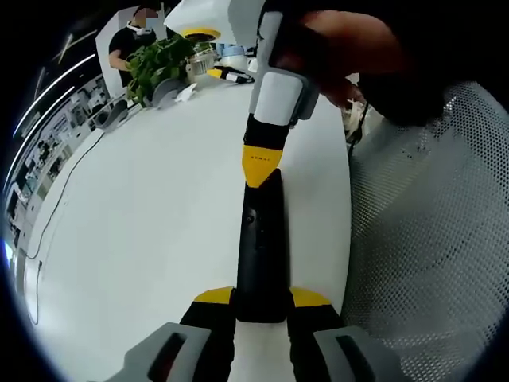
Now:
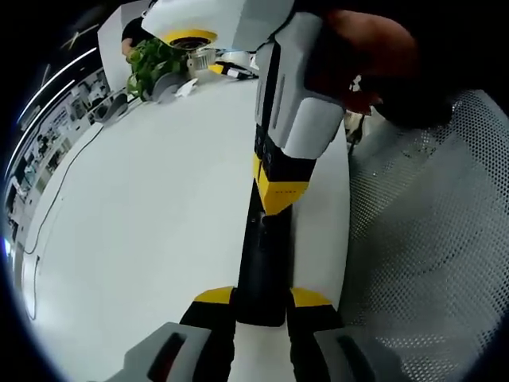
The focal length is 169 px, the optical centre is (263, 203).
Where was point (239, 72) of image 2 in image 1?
[238, 75]
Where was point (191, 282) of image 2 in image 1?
[191, 283]
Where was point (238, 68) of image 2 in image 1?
[237, 72]
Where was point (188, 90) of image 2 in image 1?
[187, 95]
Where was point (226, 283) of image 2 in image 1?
[225, 284]
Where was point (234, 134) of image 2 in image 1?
[233, 137]
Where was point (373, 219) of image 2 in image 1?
[373, 217]
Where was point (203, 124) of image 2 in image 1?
[203, 128]
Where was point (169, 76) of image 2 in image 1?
[169, 81]
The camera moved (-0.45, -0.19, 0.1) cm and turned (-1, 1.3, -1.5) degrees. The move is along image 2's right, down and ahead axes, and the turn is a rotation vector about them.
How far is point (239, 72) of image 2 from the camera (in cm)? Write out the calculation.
In image 1: (238, 75)
Lens distortion: too large to triangulate
Estimated depth ≈ 38.4 cm
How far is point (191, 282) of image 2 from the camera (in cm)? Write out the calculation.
In image 1: (191, 283)
Lens distortion: too large to triangulate
Estimated depth ≈ 11.9 cm
